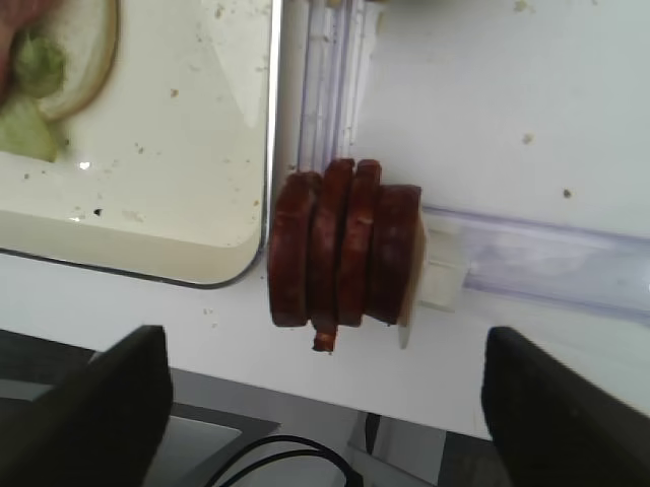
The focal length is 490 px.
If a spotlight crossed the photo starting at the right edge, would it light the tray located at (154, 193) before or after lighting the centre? after
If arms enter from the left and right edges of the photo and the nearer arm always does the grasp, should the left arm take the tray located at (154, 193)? yes
